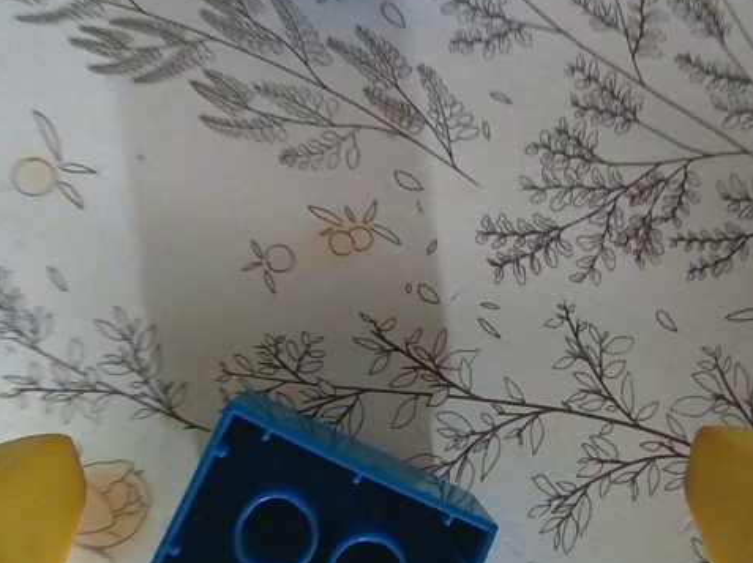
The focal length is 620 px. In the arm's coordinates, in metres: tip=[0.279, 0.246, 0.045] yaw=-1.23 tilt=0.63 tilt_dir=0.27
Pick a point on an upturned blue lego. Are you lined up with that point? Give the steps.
Upturned blue lego: at (319, 522)
Spot straight below the gripper: (383, 454)
Error right in the picture ≈ -0.011 m
Error up in the picture ≈ -0.011 m
Picture right, in the arm's axes = (cos(yaw), sin(yaw)) = (cos(-1.23), sin(-1.23)) = (0.334, -0.942)
Picture up, in the arm's axes = (-sin(yaw), cos(yaw)) = (0.942, 0.334)
Move = error right · picture right + error up · picture up = -0.011 · (0.334, -0.942) + (-0.011) · (0.942, 0.334) = (-0.014, 0.007) m
Target = tip + move = (0.279, 0.246) + (-0.014, 0.007) = (0.265, 0.253) m
Length of the move = √((-0.014)² + 0.007²) = 0.016 m
Lined up (within 0.02 m)? 0.016 < 0.02, so yes
